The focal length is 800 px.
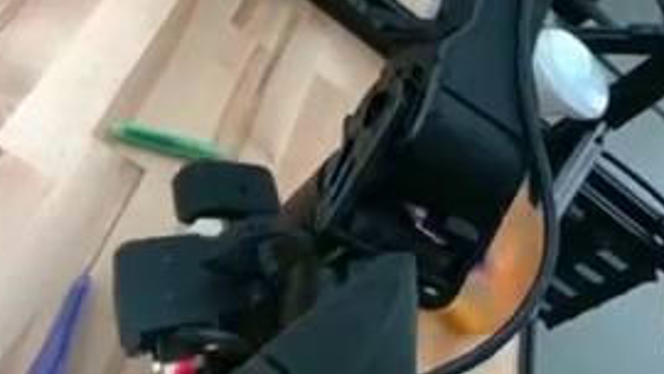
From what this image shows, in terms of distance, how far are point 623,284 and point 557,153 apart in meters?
0.23

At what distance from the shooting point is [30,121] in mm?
546

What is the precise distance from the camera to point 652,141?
2.93 meters

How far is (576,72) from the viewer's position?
678mm

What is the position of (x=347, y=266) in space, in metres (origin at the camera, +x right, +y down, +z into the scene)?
(0.008, 0.034, 0.348)

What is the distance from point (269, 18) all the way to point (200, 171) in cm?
28.1

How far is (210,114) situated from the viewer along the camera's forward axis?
2.090ft

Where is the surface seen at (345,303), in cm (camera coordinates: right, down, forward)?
(0.2, 1.3, 9.1)

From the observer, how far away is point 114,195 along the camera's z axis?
1.823 feet

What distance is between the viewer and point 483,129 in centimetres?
33.7

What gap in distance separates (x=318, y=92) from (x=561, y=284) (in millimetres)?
439

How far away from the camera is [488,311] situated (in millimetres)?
665

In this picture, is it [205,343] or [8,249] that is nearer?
[205,343]

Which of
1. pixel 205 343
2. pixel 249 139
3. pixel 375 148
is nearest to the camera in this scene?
pixel 375 148

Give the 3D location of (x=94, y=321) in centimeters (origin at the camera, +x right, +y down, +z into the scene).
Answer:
(-13.6, 7.8, 50.6)

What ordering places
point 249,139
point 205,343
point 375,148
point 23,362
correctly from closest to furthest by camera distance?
point 375,148 < point 205,343 < point 23,362 < point 249,139

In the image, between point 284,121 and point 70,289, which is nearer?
point 70,289

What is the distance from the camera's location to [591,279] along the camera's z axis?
0.95 meters

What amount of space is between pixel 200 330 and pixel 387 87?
14.8 cm

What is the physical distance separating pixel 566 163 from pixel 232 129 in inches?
14.28

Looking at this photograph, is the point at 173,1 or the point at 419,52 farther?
the point at 173,1

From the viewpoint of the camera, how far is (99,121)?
57.5 cm

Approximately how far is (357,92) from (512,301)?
242mm
